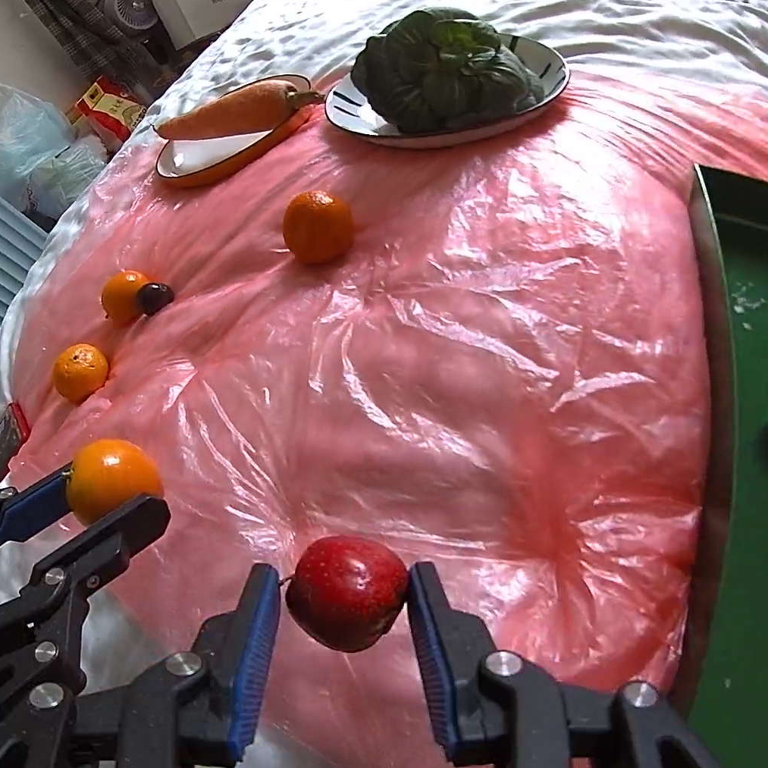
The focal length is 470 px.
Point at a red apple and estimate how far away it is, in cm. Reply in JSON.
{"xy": [345, 594], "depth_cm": 10.4}
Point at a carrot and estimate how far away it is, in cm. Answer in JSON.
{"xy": [261, 105], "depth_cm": 31.3}
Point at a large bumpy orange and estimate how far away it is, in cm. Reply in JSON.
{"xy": [319, 228], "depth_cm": 24.5}
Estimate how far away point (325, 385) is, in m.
0.21
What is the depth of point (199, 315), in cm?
27.7
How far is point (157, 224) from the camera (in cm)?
35.0
